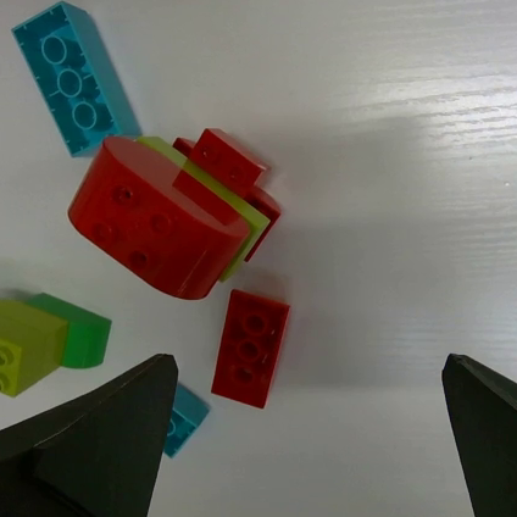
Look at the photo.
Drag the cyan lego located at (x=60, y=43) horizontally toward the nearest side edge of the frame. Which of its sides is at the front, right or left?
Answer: left
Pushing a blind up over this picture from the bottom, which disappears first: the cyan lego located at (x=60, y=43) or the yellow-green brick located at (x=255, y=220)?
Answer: the yellow-green brick
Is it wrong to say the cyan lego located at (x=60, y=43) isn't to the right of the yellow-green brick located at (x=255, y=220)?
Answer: no
